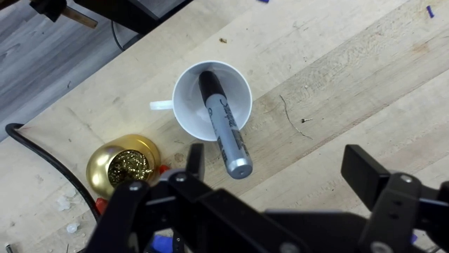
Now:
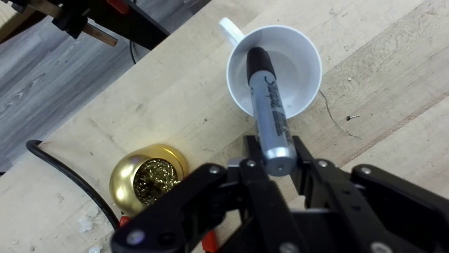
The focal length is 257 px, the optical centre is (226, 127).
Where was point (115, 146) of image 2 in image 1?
[93, 134]
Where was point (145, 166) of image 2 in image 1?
[119, 157]
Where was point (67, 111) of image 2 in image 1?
[44, 85]
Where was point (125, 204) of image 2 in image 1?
[100, 189]
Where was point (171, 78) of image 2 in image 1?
[146, 75]
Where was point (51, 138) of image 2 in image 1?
[29, 124]
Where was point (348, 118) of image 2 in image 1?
[302, 120]
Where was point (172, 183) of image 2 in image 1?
[144, 172]
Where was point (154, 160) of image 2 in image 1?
[128, 151]
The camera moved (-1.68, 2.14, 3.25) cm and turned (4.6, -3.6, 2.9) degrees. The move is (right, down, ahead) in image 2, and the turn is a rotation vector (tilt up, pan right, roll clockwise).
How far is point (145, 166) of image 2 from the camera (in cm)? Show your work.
In image 1: (119, 157)
Lens distortion: small
With the camera's turn undone = (119, 157) rotated by (-4.6, 3.6, -2.9) degrees = (138, 182)
Disparity in y = 182 - 166 = 16 px
Pixels from centre = 182 - 127 = 55 px
Depth = (focal length * move down - pixels from centre * move ahead) / disparity = (257 * 2.14 - 55 * 3.25) / 16 = (549.98 - 178.75) / 16 = 371.23 / 16 = 23.2 cm
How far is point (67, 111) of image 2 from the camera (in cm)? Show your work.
In image 1: (44, 85)
Lens distortion: small
With the camera's turn undone = (44, 85) rotated by (-4.6, 3.6, -2.9) degrees = (67, 116)
Disparity in y = 116 - 111 = 5 px, too small to triangulate
Depth by eye ≈ 128.9 cm
